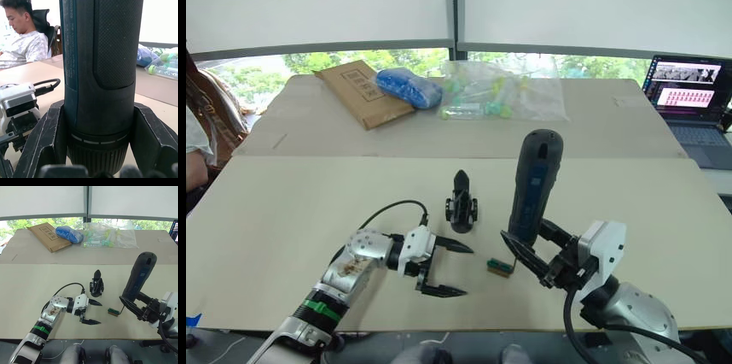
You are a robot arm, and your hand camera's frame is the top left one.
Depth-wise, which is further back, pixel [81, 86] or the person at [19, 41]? the person at [19, 41]
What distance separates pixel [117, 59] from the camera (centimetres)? 6.1cm
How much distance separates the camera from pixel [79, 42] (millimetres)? 60mm
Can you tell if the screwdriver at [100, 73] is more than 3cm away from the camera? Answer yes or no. yes
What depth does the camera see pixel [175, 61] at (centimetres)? 50.6cm
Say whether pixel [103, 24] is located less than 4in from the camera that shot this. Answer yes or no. yes
